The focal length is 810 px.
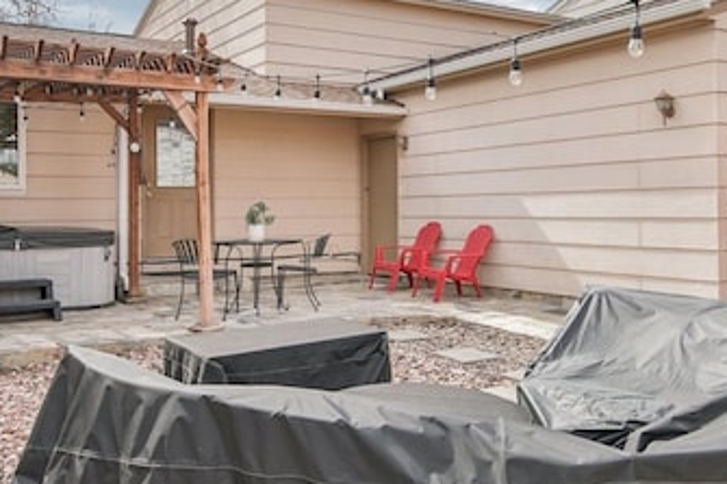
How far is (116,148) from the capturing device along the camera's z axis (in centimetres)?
929

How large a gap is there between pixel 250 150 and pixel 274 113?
1.90 ft

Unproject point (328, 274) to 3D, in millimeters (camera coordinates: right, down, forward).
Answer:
(-470, 418, 10999)

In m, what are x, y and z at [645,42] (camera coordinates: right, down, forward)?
(2.52, -1.79, 7.11)

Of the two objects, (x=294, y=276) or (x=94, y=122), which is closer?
(x=94, y=122)

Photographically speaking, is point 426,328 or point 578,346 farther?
point 426,328

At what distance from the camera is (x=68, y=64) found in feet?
21.3

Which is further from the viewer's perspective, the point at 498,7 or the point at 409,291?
the point at 498,7

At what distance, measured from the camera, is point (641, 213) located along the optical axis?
7320 mm

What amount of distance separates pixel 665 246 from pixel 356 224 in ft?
16.6

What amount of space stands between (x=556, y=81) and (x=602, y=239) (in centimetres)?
167

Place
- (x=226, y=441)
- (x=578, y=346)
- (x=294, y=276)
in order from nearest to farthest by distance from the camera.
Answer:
(x=226, y=441)
(x=578, y=346)
(x=294, y=276)

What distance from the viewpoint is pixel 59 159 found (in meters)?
9.09

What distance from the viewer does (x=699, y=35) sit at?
667 centimetres

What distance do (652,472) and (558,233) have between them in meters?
6.77

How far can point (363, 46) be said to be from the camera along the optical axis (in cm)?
1120

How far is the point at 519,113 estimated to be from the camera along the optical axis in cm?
862

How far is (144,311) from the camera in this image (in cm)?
828

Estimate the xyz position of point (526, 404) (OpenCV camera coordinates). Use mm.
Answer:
(604, 596, 3080)

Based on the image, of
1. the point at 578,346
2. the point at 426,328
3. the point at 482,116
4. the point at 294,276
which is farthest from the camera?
the point at 294,276

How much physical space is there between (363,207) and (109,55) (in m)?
5.42

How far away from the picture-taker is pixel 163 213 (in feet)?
33.5

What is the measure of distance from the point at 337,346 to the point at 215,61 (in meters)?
4.11
